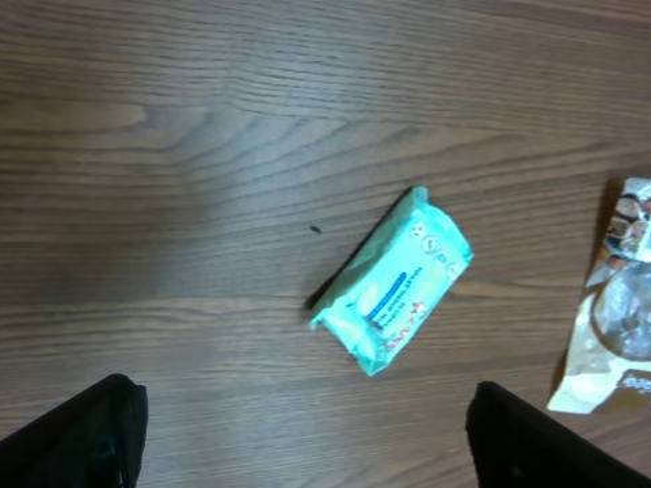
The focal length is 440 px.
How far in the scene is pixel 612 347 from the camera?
408 millimetres

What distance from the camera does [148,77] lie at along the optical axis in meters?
0.255

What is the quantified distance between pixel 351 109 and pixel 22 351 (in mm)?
265

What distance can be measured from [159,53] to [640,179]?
0.389 metres

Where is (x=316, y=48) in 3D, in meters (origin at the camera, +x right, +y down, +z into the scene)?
(-0.006, -0.127, 0.284)

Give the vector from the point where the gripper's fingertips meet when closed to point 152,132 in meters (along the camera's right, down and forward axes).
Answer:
(-0.100, -0.102, 0.168)

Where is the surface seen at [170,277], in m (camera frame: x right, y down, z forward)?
(-0.103, 0.022, 0.286)

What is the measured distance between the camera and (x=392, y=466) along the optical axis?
1.274ft

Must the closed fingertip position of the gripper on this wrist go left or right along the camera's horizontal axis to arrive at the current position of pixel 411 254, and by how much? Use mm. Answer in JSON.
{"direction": "right", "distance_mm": 66}

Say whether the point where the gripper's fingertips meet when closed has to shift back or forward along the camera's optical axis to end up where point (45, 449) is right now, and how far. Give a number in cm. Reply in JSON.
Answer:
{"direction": "back", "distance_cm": 3.3}

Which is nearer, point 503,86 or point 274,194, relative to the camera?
point 274,194

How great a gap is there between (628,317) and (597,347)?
3.7 cm

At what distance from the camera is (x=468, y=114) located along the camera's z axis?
332 mm

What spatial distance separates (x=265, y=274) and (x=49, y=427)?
241 millimetres

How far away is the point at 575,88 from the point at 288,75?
9.32 inches

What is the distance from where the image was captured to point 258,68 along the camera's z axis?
0.275m

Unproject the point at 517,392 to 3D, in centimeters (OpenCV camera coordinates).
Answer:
(17.8, 13.8, 41.7)

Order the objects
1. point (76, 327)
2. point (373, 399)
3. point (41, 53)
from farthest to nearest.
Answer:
1. point (373, 399)
2. point (76, 327)
3. point (41, 53)

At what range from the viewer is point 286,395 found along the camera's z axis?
1.100ft

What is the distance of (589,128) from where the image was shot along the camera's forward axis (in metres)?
0.373

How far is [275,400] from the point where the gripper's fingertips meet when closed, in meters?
0.256

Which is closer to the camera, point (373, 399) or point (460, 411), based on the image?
point (373, 399)

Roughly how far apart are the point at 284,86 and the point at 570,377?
0.364 m

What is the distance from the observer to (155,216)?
0.899 feet

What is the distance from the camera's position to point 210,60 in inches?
10.43

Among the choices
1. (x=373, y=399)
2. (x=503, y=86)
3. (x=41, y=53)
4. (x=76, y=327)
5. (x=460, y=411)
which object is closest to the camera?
(x=41, y=53)

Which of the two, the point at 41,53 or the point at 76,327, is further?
the point at 76,327
